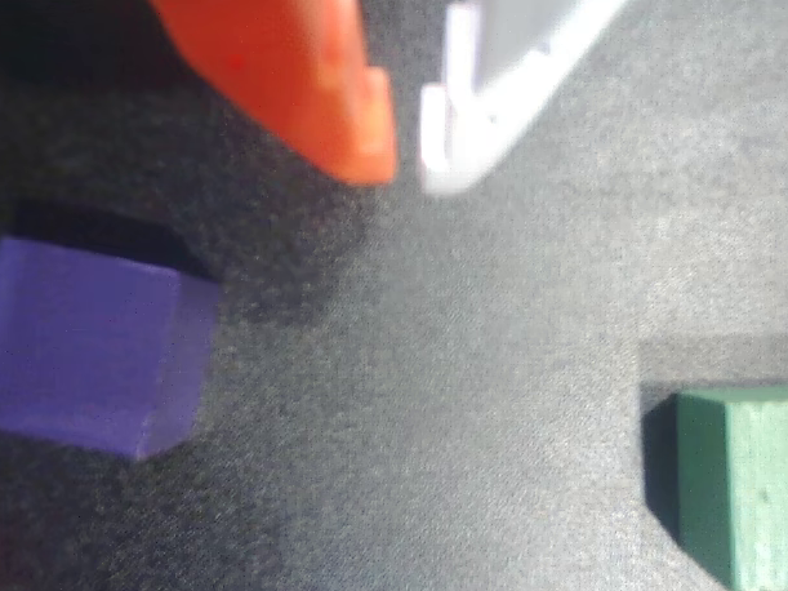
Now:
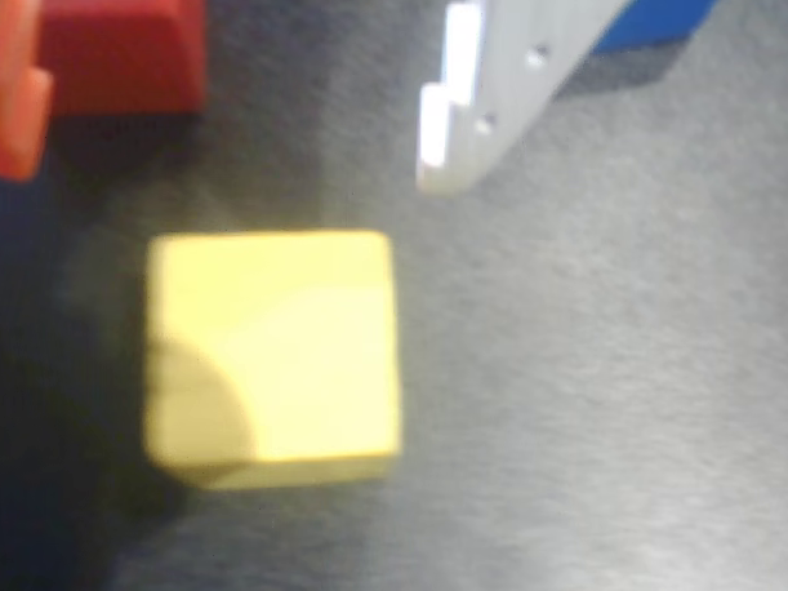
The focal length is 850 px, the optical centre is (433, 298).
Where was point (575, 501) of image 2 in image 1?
out of view
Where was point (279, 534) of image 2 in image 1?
out of view
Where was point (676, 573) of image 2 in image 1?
out of view
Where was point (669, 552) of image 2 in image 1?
out of view
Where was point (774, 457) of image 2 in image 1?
out of view
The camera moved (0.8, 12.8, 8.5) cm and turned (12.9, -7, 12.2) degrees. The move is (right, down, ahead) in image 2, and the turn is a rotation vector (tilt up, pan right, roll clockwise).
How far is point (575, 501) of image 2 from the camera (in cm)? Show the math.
In image 1: out of view, so can't triangulate
Depth by eye ≈ 14.5 cm
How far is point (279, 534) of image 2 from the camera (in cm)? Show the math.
In image 1: out of view, so can't triangulate
Depth by eye ≈ 13.5 cm
